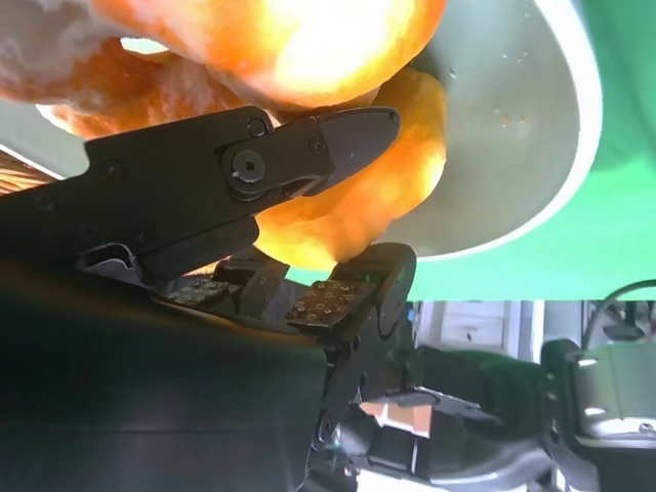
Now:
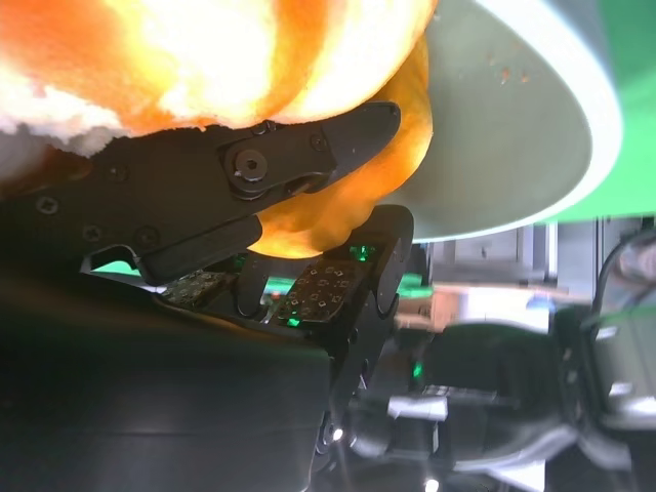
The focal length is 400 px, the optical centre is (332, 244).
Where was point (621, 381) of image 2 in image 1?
[596, 406]
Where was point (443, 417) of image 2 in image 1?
[427, 433]
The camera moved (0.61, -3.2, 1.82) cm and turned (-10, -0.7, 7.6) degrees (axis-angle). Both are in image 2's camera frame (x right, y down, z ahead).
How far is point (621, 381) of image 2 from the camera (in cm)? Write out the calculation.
Match in image 1: (596, 406)
Lens distortion: small
Without the rotation = (596, 406) rotated by (10, 0.7, -7.6) degrees = (605, 296)
Shift in y = 296 - 381 = -85 px
Pixels from centre = 296 - 244 = 52 px
Depth = (focal length × move down - pixels from centre × move ahead) / shift = (400 × (-3.2) - 52 × 1.82) / (-85) = (-1280 - 94.64) / (-85) = -1374.64 / (-85) = 16.2 cm
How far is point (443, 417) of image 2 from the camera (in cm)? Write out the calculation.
Match in image 1: (427, 433)
Lens distortion: small
Without the rotation = (427, 433) rotated by (10, 0.7, -7.6) degrees = (445, 341)
Shift in y = 341 - 417 = -76 px
Pixels from centre = 341 - 244 = 97 px
Depth = (focal length × move down - pixels from centre × move ahead) / shift = (400 × (-3.2) - 97 × 1.82) / (-76) = (-1280 - 176.54) / (-76) = -1456.54 / (-76) = 19.2 cm
